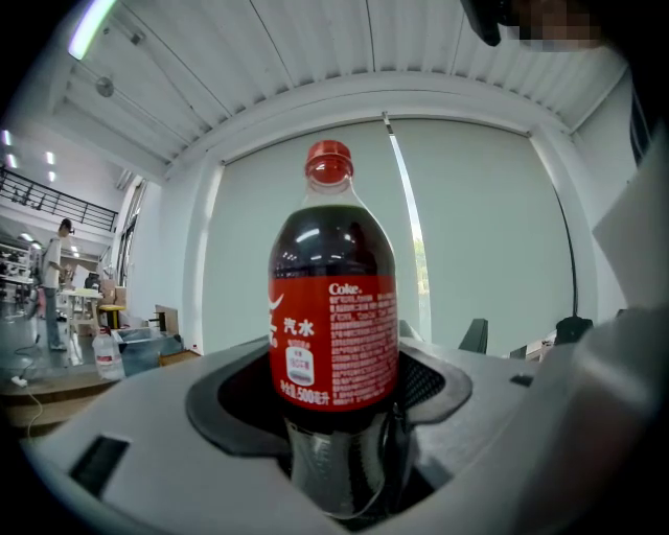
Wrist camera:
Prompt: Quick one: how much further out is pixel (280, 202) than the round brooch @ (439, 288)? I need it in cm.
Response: There isn't a round brooch in this view.

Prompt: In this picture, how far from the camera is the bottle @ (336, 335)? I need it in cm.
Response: 7.2 cm

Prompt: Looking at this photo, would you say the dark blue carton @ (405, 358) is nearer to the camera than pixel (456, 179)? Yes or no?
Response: This photo doesn't show any dark blue carton.

